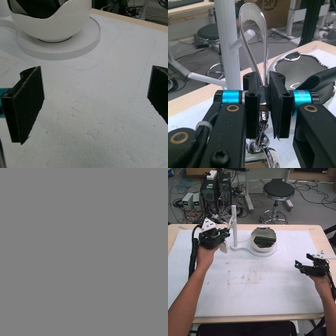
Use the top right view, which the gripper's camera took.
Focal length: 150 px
Estimate how far the black utensil at (x=327, y=75) lies from the spot at pixel (x=311, y=119) in the physical scene. It comes to 182 millimetres.
What is the true 3D distance from the spot at pixel (x=292, y=78) to the spot at pixel (x=228, y=83)? The distance is about 149 millimetres.
What's the range from the camera to the black utensil at (x=327, y=75)? Around 224 millimetres.
Is the spot at pixel (x=311, y=119) more in the foreground than the spot at pixel (x=293, y=33)? (Y/N) Y
Please tell me the depth of the spot at pixel (x=181, y=55) as seen from the camera. Its depth is about 1912 millimetres.
The spot at pixel (x=280, y=157) is how far from the camera? Close to 259 millimetres.
